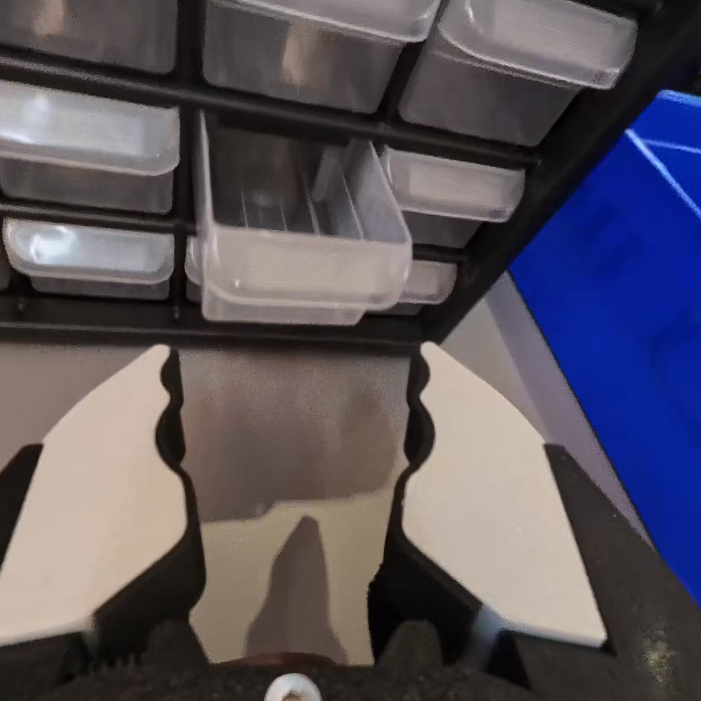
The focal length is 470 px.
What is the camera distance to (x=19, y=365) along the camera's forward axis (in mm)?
178

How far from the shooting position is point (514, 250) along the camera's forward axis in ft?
0.64

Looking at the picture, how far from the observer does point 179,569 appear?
0.07 metres

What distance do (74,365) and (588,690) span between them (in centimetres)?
19.9

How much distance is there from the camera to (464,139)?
0.16 meters

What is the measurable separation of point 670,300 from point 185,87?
21.6 cm

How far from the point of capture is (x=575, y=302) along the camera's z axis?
0.28m

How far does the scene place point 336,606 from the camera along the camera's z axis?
16.9 cm

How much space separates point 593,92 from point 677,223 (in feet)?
0.32

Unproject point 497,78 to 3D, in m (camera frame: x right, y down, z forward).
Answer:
(0.041, -0.079, 0.148)

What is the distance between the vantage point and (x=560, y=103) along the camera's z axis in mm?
160

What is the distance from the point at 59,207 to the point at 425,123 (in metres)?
0.12

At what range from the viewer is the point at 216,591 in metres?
0.16

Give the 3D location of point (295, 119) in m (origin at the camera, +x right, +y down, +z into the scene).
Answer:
(-0.018, -0.068, 0.142)

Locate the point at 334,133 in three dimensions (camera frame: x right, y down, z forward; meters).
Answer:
(-0.007, -0.066, 0.149)

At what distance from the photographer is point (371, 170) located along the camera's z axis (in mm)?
151
